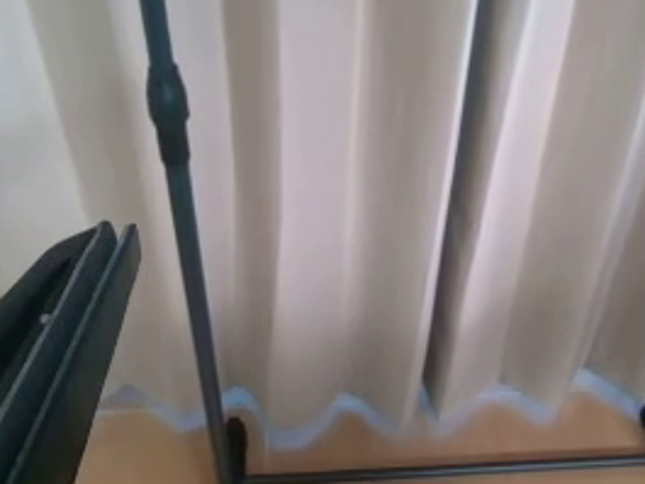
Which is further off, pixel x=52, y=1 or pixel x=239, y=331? pixel x=239, y=331
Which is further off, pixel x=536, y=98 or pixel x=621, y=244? pixel x=621, y=244
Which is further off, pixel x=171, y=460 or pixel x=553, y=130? pixel x=171, y=460
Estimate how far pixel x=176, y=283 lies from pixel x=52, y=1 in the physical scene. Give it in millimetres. about 457 millimeters
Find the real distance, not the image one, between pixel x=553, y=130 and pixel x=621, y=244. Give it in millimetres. about 300 millimeters
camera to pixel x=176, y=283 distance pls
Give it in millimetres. about 1184 millimeters
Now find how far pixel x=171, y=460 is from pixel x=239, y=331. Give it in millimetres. about 302 millimeters
